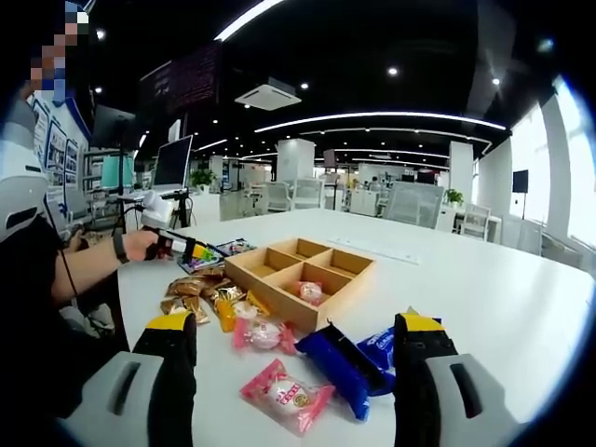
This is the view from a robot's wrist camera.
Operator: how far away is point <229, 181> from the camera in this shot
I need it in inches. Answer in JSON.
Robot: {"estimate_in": 215.4}
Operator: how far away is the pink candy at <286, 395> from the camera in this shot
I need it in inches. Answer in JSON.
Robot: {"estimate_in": 4.6}
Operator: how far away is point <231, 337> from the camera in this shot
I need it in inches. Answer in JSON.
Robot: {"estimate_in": 8.1}
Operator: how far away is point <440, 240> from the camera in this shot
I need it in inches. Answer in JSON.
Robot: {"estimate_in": 25.4}
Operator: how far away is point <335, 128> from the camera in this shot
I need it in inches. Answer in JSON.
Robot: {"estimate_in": 196.1}
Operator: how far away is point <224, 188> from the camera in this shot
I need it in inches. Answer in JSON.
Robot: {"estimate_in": 215.4}
